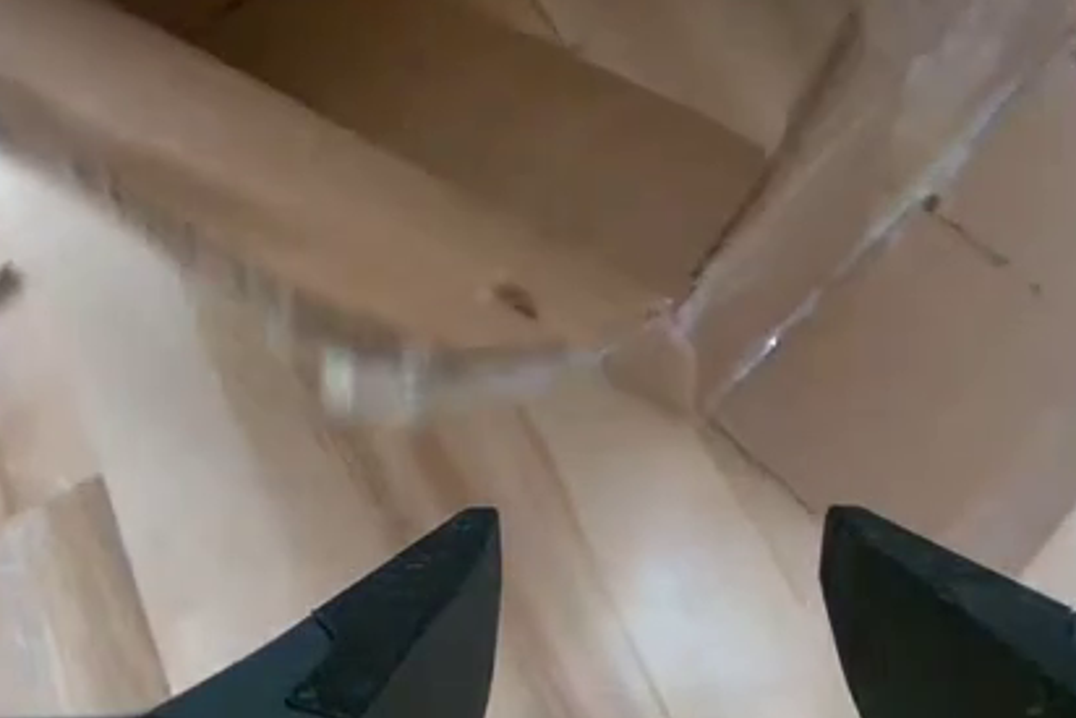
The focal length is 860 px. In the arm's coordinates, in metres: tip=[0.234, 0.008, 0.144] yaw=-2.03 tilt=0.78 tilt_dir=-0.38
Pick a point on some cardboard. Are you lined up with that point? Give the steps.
Cardboard: at (954, 395)
Spot straight below the gripper: (662, 679)
Offset right in the image ≈ 0.097 m
Offset up in the image ≈ 0.088 m
Image right, in the arm's axes = (cos(yaw), sin(yaw)) = (cos(-2.03), sin(-2.03)) = (-0.443, -0.896)
Image up, in the arm's axes = (-sin(yaw), cos(yaw)) = (0.896, -0.443)
Move = offset right × image right + offset up × image up = 0.097 × (-0.443, -0.896) + 0.088 × (0.896, -0.443) = (0.036, -0.126) m
Target = tip + move = (0.234, 0.008) + (0.036, -0.126) = (0.270, -0.118) m
Distance to move = √(0.036² + (-0.126)²) = 0.131 m
Lined up (within 0.02 m)? 0.131 ≥ 0.02, so no
